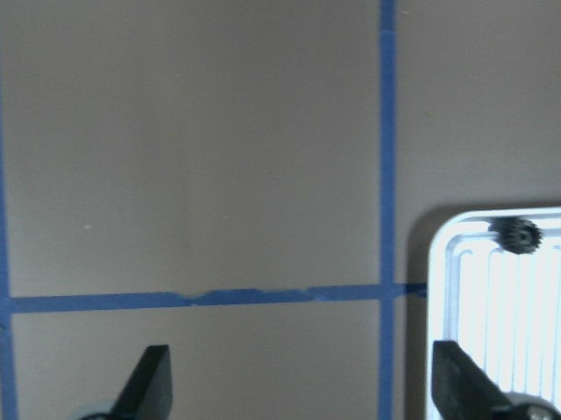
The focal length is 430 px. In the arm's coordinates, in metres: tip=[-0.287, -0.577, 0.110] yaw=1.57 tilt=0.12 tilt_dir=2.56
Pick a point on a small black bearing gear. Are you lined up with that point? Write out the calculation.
Small black bearing gear: at (520, 237)
Spot straight below the gripper: (275, 286)
Offset right in the picture ≈ 0.155 m
Offset up in the picture ≈ 0.028 m
Picture right, in the arm's axes = (cos(yaw), sin(yaw)) = (cos(1.57), sin(1.57)) = (0.001, 1.000)
Picture up, in the arm's axes = (-sin(yaw), cos(yaw)) = (-1.000, 0.001)
Move = offset right × picture right + offset up × picture up = 0.155 × (0.001, 1.000) + 0.028 × (-1.000, 0.001) = (-0.028, 0.155) m
Goal = tip + move = (-0.287, -0.577) + (-0.028, 0.155) = (-0.315, -0.422) m
Length of the move = √((-0.028)² + 0.155²) = 0.158 m
Lined up (within 0.02 m)? 0.158 ≥ 0.02, so no
